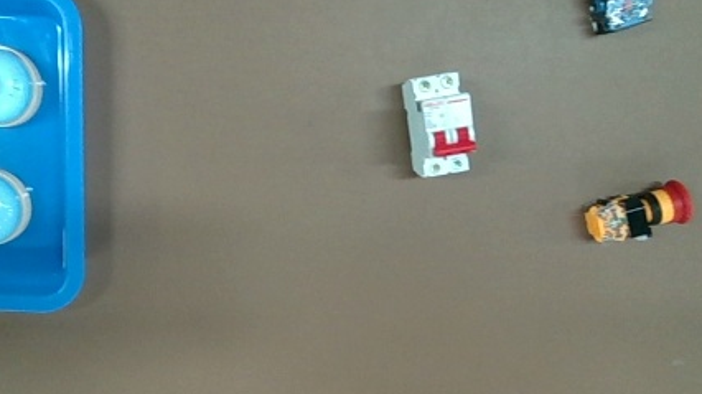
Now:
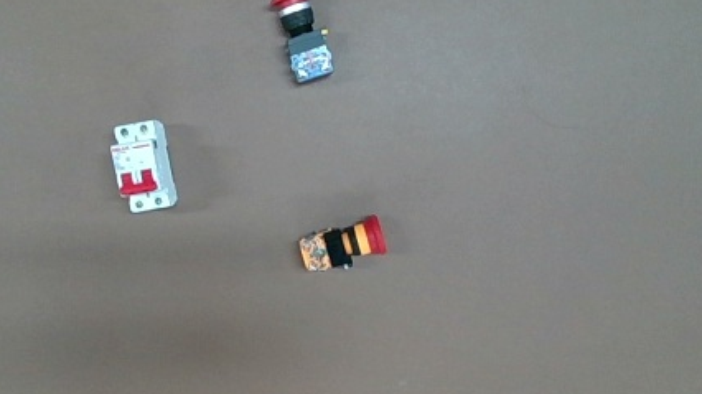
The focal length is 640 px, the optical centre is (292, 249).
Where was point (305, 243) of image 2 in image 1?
[601, 211]
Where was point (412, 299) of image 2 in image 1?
[698, 271]
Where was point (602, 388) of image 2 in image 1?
out of view
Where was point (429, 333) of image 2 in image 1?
out of view
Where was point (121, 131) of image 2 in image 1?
[420, 83]
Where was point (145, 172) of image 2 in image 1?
[461, 130]
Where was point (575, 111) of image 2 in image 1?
out of view
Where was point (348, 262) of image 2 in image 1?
[647, 233]
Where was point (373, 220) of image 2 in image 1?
[678, 186]
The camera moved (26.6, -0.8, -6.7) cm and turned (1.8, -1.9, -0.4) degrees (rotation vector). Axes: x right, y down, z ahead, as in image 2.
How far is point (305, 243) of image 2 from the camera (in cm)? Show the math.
Match in image 1: (601, 211)
Lens distortion: small
With the camera's turn undone = (601, 211) rotated by (-1.8, 1.9, 0.4) degrees = (627, 233)
Disparity in x = 627 − 305 = 322 px
Pixels from centre = 627 − 292 = 335 px
Depth = (focal length × move right − pixels from centre × move ahead) ÷ disparity = (640 × 26.6 − 335 × (-6.7)) ÷ 322 = (17024 − (-2244.5)) ÷ 322 = 19268.5 ÷ 322 = 59.8 cm
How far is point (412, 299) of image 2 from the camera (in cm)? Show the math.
Match in image 1: (698, 271)
Lens distortion: small
With the camera's turn undone = (698, 271) rotated by (-1.8, 1.9, 0.4) degrees = (729, 295)
Disparity in x = 729 − 412 = 317 px
Pixels from centre = 729 − 292 = 437 px
Depth = (focal length × move right − pixels from centre × move ahead) ÷ disparity = (640 × 26.6 − 437 × (-6.7)) ÷ 317 = (17024 − (-2927.9)) ÷ 317 = 19951.9 ÷ 317 = 62.9 cm
